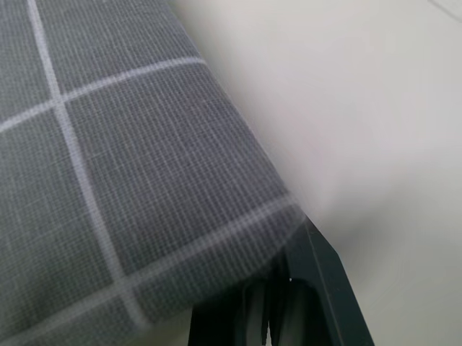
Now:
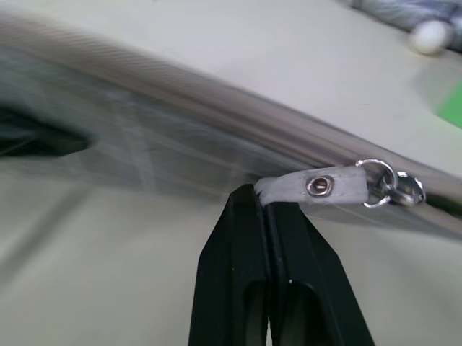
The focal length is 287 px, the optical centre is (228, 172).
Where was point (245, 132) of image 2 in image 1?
moved
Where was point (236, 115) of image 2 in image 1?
moved
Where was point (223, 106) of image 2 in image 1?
moved
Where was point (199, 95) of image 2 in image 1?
moved
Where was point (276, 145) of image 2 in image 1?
moved
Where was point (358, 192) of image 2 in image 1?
out of view
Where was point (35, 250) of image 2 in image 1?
out of view
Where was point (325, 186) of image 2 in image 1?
out of view
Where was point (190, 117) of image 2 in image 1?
moved
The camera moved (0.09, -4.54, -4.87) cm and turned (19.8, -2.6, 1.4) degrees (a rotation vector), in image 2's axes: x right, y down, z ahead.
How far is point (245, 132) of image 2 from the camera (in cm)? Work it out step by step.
Same point in image 1: it moved, so can't triangulate
Estimated depth ≈ 8.0 cm
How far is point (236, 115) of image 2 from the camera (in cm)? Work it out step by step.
Same point in image 1: it moved, so can't triangulate
Estimated depth ≈ 7.6 cm
